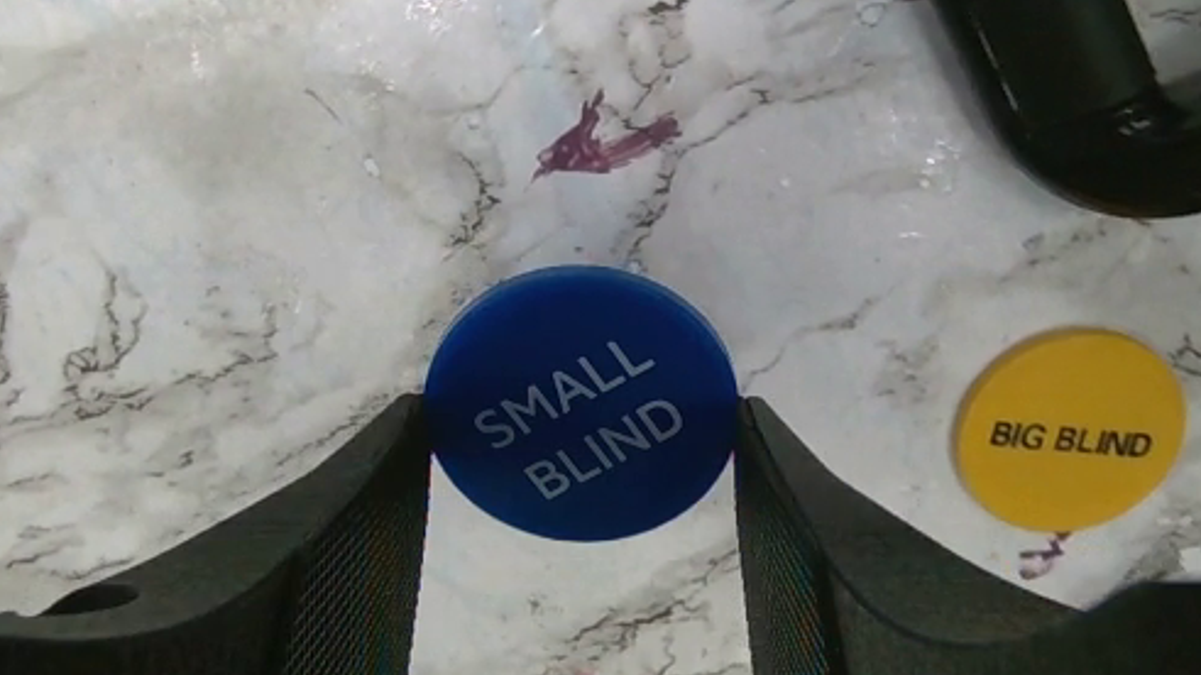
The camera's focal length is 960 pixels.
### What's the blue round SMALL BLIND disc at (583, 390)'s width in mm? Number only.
47

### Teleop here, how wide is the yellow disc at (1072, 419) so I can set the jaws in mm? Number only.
47

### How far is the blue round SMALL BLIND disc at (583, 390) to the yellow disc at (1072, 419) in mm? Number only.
115

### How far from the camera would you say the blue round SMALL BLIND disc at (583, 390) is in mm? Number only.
144

